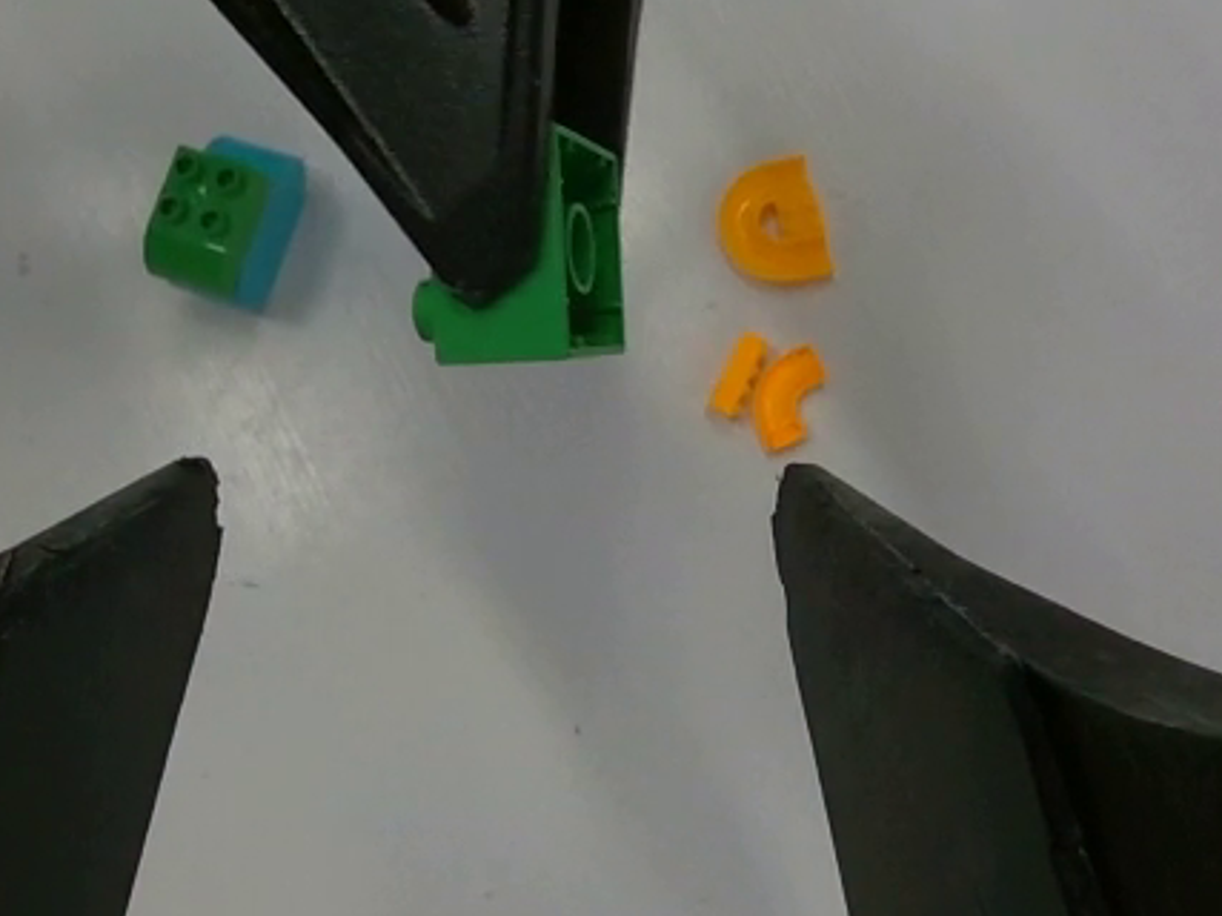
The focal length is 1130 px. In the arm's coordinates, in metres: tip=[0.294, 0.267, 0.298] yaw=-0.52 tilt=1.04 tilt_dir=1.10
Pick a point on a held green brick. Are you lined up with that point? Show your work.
Held green brick: pixel (528, 267)
Where the gripper would land if it went straight down: (583, 519)
Error right in the image ≈ 0.004 m
Error up in the image ≈ 0.029 m
Image right, in the arm's axes = (cos(yaw), sin(yaw)) = (cos(-0.52), sin(-0.52)) = (0.868, -0.497)
Image up, in the arm's axes = (-sin(yaw), cos(yaw)) = (0.497, 0.868)
Move = error right * image right + error up * image up = 0.004 * (0.868, -0.497) + 0.029 * (0.497, 0.868) = (0.018, 0.023) m
Goal = tip + move = (0.294, 0.267) + (0.018, 0.023) = (0.312, 0.290) m
Distance to move = sqrt(0.018^2 + 0.023^2) = 0.029 m
Lined up (within 0.02 m)? 0.029 >= 0.02, so no
